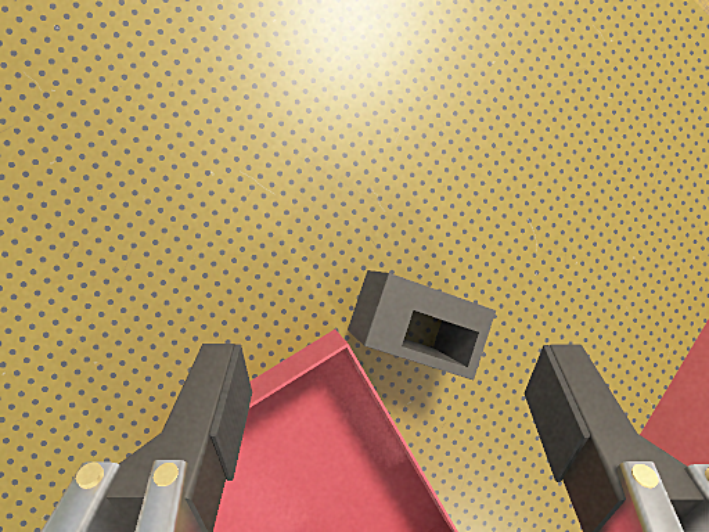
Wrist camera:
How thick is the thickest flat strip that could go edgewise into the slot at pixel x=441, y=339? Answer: 28 mm
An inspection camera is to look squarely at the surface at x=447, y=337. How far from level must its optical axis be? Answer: 0 deg
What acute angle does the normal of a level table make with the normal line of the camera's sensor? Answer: 11 deg
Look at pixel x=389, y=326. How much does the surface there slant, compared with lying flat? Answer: 0 deg
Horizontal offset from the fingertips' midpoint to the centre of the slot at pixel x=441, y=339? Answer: 97 mm
